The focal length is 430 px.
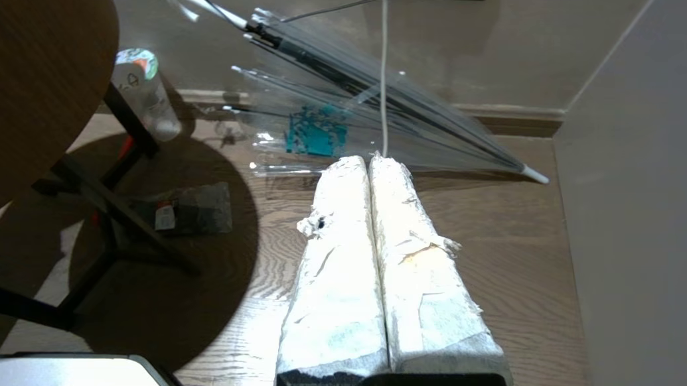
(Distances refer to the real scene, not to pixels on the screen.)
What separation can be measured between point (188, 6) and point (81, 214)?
1.476 feet

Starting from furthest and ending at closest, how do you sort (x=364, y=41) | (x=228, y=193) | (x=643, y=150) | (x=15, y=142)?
(x=228, y=193) → (x=364, y=41) → (x=643, y=150) → (x=15, y=142)

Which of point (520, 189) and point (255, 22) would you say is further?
point (520, 189)

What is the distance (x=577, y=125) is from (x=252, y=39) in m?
0.574

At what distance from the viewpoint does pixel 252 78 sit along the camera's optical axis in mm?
672

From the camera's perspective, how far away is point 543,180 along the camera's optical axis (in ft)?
2.686

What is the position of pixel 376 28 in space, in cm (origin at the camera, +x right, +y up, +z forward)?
(4.9, 25.2, 66.1)

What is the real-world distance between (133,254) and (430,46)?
613 mm

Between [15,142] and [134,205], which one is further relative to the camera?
[134,205]

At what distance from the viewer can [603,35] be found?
2.118ft

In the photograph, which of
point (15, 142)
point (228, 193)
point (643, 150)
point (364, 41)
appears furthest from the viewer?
point (228, 193)

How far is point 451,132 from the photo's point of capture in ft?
2.370

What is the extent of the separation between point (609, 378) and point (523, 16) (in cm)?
54.0

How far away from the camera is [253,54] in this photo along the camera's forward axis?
0.710 metres

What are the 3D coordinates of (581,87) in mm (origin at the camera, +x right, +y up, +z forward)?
(410, 183, 751)

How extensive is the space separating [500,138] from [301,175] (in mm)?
409

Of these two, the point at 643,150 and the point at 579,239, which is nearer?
the point at 643,150

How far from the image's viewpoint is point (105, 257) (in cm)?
71.3

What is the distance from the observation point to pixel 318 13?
0.640m

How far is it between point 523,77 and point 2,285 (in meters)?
0.994

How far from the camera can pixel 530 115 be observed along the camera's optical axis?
828 millimetres

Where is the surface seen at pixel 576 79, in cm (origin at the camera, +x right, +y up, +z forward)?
(39.4, 19.2, 73.6)

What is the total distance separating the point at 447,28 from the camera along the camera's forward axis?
656 millimetres
